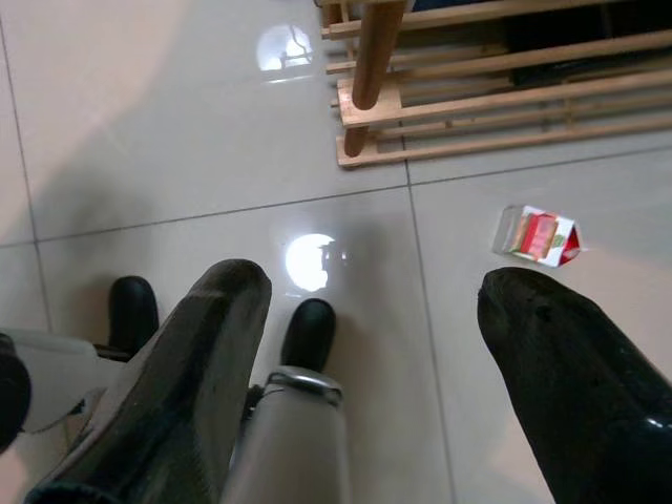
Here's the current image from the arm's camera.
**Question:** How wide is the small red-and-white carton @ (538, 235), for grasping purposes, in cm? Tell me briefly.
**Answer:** It's about 7 cm across.

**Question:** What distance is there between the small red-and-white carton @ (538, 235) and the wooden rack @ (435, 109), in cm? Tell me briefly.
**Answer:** 29 cm or so.

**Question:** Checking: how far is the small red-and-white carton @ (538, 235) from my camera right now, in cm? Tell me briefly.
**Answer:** It's 57 cm away.

